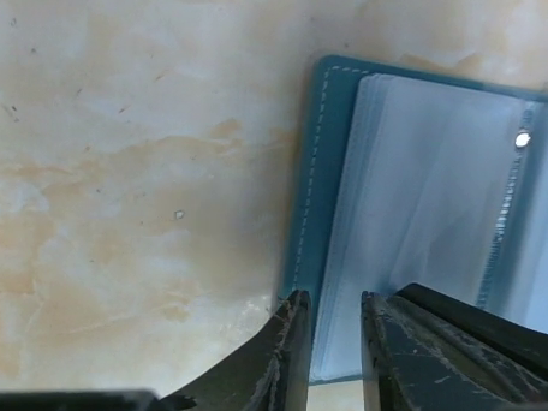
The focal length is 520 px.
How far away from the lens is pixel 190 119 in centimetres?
13.8

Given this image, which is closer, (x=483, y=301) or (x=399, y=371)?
(x=399, y=371)

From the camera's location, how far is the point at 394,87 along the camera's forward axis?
152mm

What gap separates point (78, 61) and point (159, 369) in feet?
0.282

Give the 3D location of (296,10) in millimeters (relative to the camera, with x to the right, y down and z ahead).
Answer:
(6, -51, 139)

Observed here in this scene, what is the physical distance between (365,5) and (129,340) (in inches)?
4.50

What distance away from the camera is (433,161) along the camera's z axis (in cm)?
16.2

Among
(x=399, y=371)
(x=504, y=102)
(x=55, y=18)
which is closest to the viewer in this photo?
(x=399, y=371)

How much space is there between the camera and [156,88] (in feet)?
0.439

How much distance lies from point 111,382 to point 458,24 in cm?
14.7

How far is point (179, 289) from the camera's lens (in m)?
0.149

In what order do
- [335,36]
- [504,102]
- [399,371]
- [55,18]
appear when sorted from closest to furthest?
[399,371]
[55,18]
[335,36]
[504,102]

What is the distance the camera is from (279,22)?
0.139 m

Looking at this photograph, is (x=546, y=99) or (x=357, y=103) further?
(x=546, y=99)

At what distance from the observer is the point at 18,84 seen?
0.409 ft

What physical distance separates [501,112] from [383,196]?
0.050m

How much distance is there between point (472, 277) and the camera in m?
0.177

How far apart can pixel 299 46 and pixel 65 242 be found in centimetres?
7.9

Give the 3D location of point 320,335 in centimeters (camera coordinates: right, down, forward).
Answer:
(1.5, 4.3, 16.7)

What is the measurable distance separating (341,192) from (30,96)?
84 mm

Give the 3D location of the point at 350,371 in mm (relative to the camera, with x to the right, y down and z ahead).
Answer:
(26, 57, 174)

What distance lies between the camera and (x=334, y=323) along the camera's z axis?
0.547 ft

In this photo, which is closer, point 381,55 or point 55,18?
point 55,18
